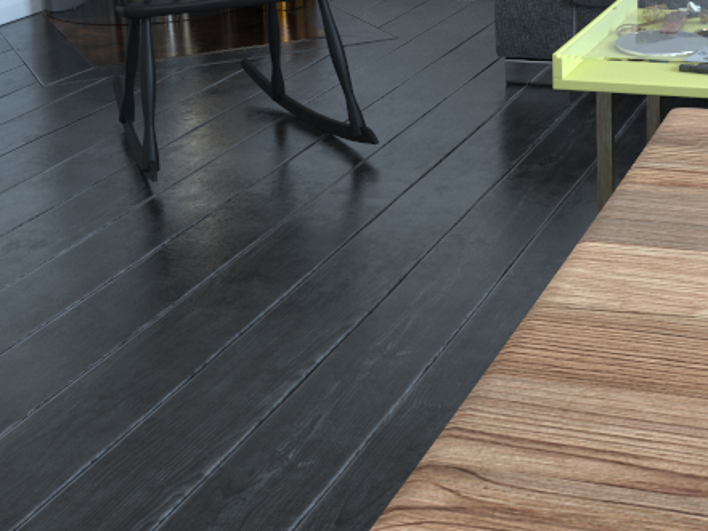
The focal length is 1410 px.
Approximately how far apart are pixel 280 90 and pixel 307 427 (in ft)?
5.64

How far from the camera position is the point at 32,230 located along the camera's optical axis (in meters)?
2.97

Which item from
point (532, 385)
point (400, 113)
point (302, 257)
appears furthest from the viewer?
point (400, 113)

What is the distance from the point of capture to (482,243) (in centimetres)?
274

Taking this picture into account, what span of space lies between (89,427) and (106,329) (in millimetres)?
351

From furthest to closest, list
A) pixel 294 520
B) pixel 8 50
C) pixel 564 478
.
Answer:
pixel 8 50 → pixel 294 520 → pixel 564 478

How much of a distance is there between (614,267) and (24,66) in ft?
12.4

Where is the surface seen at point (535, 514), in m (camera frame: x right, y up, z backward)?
(0.07, -0.09, -0.54)

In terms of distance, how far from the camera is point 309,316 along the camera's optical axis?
2.47 metres

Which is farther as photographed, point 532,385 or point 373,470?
point 373,470

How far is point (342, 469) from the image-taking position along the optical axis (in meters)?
2.00

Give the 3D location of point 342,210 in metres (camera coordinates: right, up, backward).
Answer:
(-0.02, 0.11, -2.96)

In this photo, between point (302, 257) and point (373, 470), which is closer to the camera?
point (373, 470)

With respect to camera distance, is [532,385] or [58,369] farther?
[58,369]

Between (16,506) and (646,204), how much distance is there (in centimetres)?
135

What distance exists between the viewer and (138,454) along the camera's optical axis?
81.7 inches

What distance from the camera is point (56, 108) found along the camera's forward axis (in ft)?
12.6

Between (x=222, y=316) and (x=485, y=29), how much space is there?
7.33ft

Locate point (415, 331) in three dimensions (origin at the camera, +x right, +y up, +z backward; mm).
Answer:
(103, -108, -2390)

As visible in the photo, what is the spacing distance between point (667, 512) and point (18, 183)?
2.87 m

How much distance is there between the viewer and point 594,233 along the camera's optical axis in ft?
2.60

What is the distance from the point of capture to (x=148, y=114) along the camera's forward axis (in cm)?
315

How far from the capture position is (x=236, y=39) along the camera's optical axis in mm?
4506
